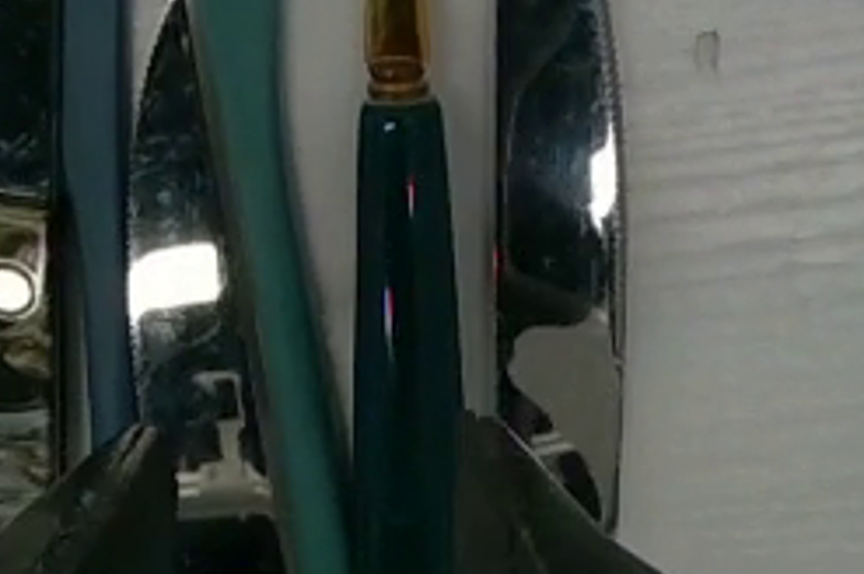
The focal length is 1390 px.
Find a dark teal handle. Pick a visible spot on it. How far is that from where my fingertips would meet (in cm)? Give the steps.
Where the fingertips would meet: pixel (312, 447), depth ≈ 14.9 cm
Dark teal handle: pixel (404, 215), depth ≈ 18.2 cm
Forward = object depth − fingertip depth = 18.2 − 14.9 = 3.3 cm
Right of the fingertips ≈ 1.1 cm
Down from the fingertips ≈ -2.6 cm
Straight-line distance = √(forward² + right² + down²) = √(3.3² + 1.1² + (-2.6)²) = 4.3 cm
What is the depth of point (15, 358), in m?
0.192
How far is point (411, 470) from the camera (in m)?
0.194
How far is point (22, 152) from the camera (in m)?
0.185
